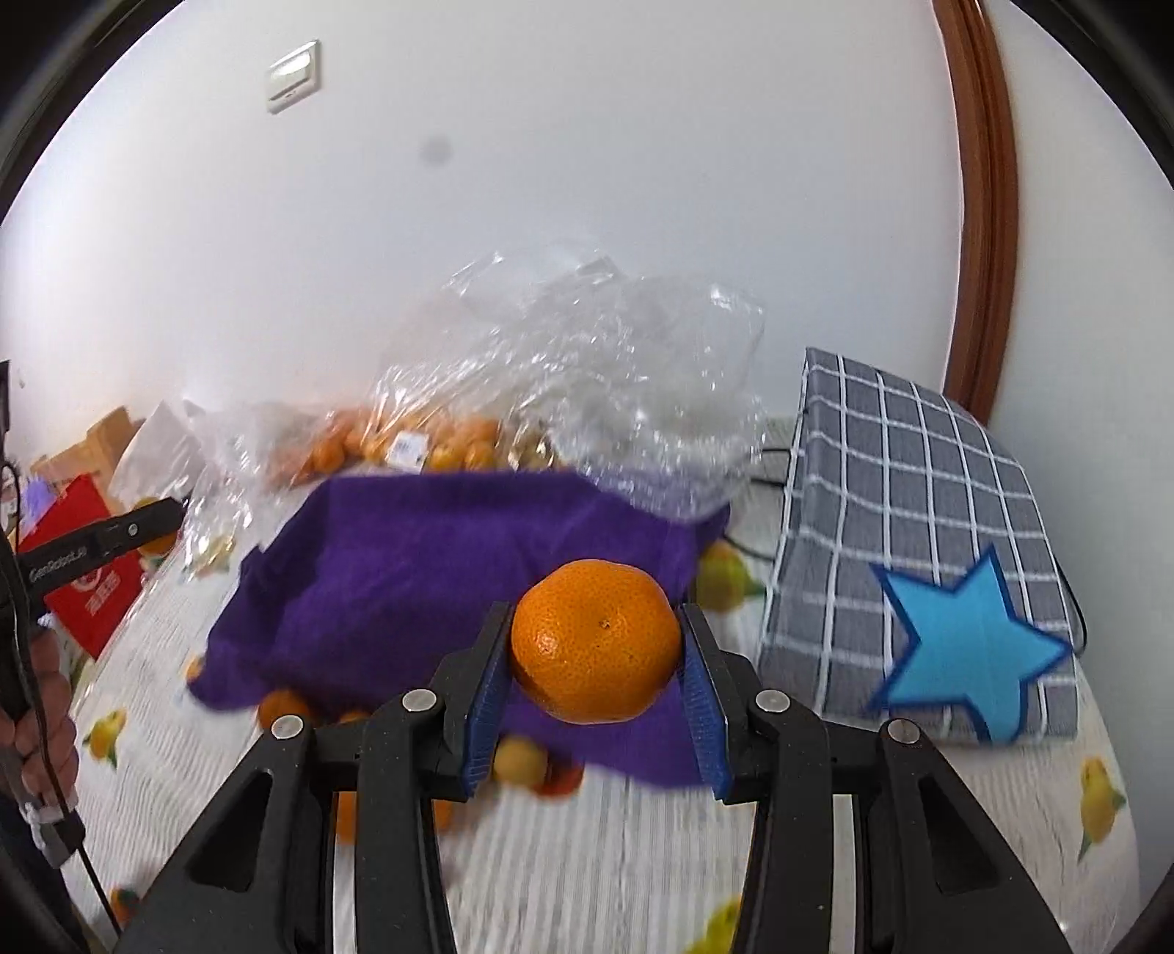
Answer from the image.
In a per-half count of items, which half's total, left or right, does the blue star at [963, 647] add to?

right

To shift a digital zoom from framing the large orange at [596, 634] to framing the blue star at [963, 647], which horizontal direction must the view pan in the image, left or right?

right

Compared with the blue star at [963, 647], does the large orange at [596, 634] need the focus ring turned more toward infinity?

no

